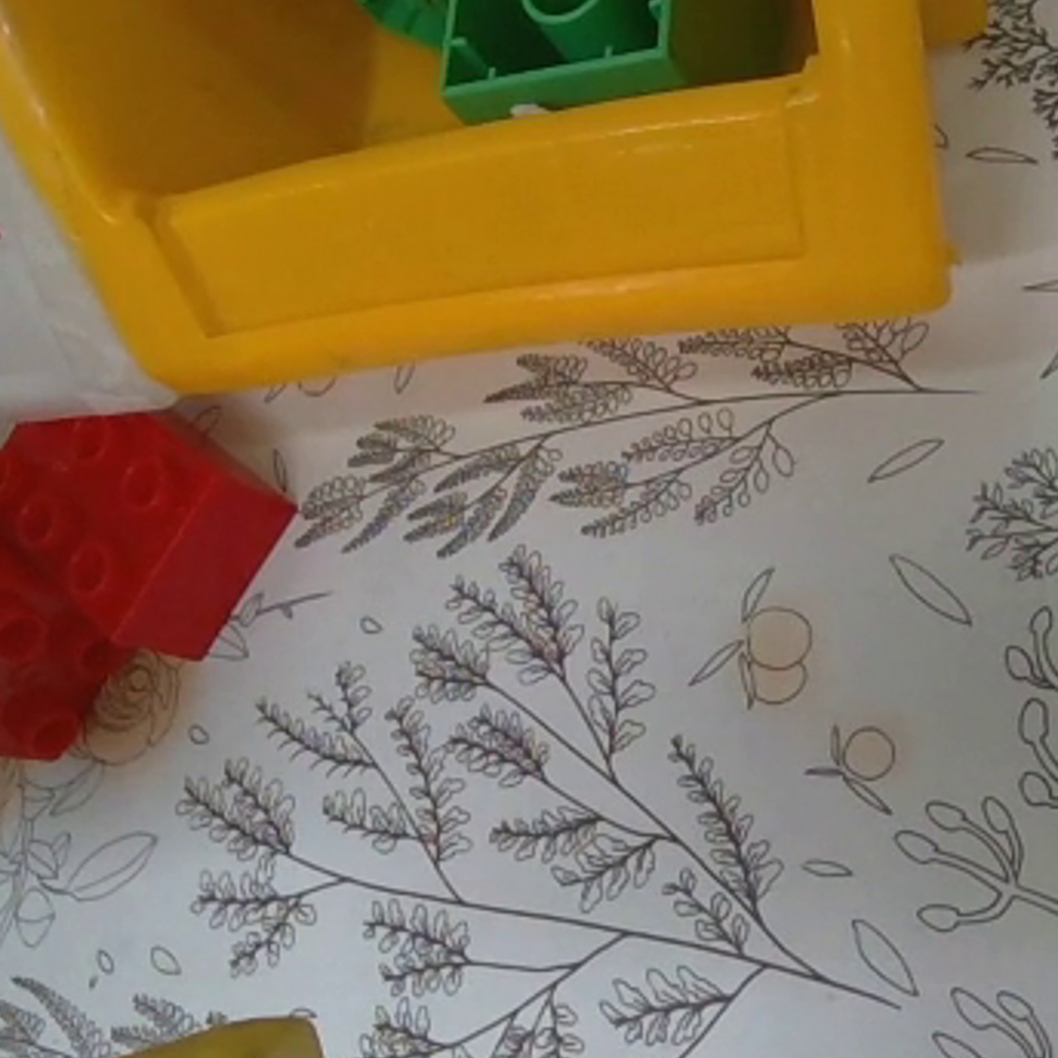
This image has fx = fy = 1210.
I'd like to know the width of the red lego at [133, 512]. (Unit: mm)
32 mm

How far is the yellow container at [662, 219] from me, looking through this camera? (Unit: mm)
143 mm

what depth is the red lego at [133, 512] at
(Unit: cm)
18.9 cm

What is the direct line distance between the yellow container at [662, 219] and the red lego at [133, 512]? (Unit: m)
0.102 m

